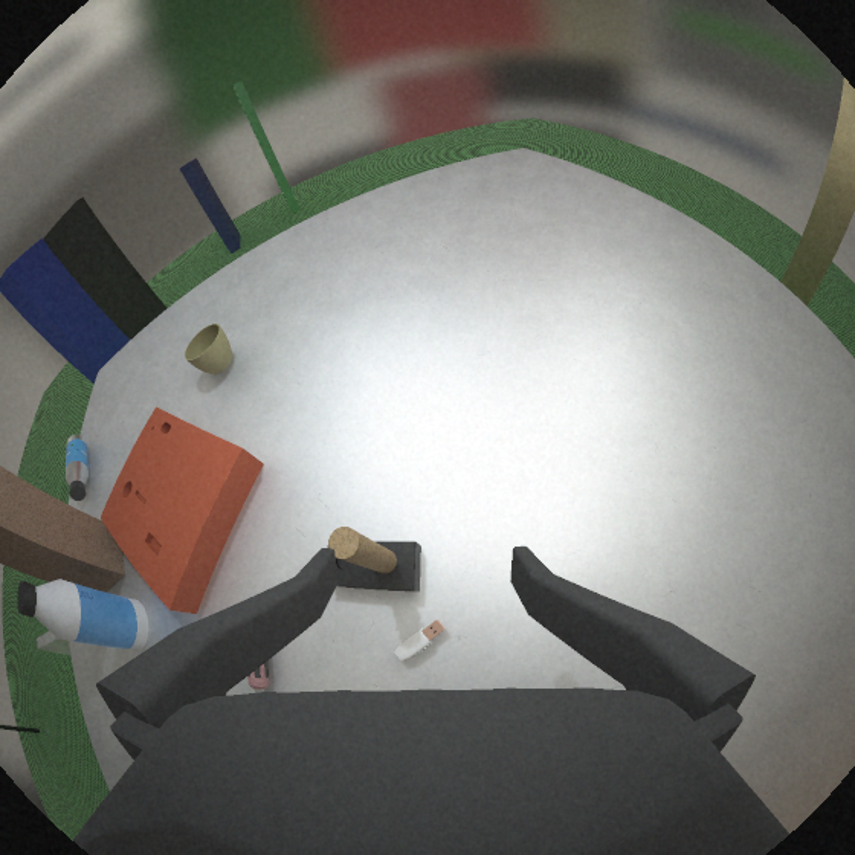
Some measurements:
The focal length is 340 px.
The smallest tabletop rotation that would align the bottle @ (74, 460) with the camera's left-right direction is 44 degrees.
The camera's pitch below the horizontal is 58 degrees.
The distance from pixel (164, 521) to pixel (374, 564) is 22 centimetres.
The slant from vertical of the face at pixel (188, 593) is 0 degrees.
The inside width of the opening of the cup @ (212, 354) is 6 centimetres.
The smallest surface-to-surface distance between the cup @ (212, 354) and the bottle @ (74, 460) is 28 centimetres.
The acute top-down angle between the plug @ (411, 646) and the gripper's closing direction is 38 degrees.
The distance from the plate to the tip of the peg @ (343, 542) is 6 centimetres.
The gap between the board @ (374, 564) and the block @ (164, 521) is 10 centimetres.
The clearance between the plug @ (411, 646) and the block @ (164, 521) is 18 centimetres.
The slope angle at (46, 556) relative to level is 89 degrees.
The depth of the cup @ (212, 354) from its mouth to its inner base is 4 centimetres.
